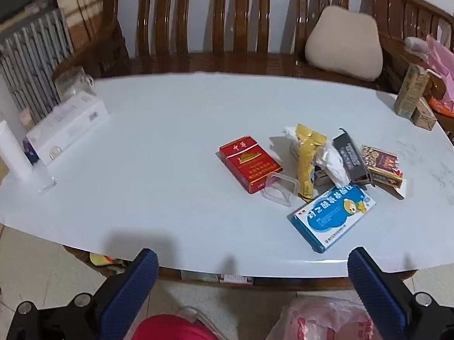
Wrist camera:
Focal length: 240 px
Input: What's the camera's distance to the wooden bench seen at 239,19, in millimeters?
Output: ~1085 mm
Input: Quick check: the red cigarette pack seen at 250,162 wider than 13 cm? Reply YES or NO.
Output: NO
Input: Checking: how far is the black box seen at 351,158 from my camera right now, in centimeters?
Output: ~31.1 cm
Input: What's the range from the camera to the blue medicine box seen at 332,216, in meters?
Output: ~0.292 m
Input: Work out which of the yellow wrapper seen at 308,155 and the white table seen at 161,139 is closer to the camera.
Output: The yellow wrapper
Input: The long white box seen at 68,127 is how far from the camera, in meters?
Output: ~0.368 m
